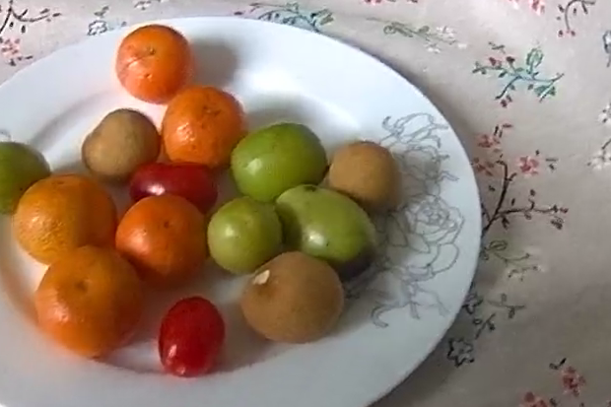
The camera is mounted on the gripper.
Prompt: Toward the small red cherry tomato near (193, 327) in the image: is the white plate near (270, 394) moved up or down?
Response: up

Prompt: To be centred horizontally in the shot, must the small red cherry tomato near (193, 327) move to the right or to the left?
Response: right

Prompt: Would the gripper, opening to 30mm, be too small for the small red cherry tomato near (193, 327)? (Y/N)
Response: N

